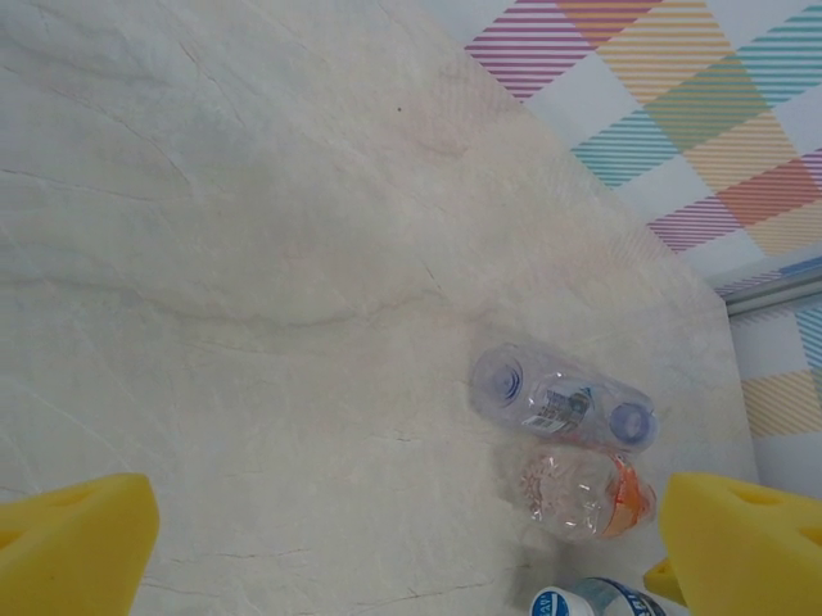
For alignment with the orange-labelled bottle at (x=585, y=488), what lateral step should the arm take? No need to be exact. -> right by 4 in
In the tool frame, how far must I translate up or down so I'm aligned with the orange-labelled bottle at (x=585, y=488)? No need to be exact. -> down by 6 in
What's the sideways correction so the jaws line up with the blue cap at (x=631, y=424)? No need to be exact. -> right by 7 in
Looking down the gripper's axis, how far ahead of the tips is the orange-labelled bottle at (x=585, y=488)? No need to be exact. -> 6 in
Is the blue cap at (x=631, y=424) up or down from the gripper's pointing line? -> down
